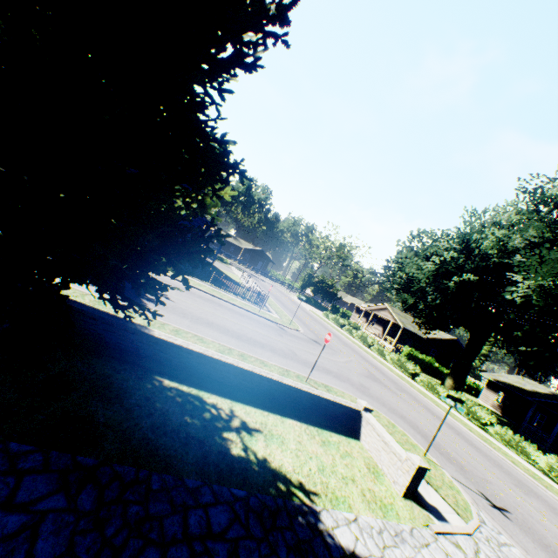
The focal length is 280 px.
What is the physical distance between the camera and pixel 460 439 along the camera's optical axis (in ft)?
49.9

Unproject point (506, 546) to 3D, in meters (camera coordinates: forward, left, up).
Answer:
(7.32, -5.98, -7.01)

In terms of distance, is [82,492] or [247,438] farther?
[247,438]

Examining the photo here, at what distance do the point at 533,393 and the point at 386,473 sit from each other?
3920 cm

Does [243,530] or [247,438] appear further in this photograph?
[247,438]

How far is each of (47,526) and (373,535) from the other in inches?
217

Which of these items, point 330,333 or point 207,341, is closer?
point 207,341

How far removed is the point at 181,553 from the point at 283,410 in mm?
5118

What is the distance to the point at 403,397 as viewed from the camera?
60.1ft

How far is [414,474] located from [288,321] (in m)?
17.4

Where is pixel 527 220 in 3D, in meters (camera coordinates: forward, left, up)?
(27.28, -24.34, 5.75)

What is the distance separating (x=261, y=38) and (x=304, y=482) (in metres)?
9.49

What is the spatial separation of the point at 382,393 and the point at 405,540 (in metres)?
11.3

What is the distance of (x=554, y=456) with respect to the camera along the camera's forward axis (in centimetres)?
1653

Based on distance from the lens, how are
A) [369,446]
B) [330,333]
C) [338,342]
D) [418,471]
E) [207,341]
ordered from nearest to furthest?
[418,471], [369,446], [207,341], [330,333], [338,342]

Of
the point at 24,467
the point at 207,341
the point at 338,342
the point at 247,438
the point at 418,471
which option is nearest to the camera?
the point at 24,467

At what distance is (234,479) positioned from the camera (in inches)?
202

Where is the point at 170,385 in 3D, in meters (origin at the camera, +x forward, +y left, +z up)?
(6.95, 2.70, -2.66)

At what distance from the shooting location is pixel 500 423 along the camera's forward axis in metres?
28.4

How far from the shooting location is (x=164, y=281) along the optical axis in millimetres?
16906

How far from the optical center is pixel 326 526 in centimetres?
513

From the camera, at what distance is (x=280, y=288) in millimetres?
63344

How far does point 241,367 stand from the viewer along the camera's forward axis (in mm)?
8133
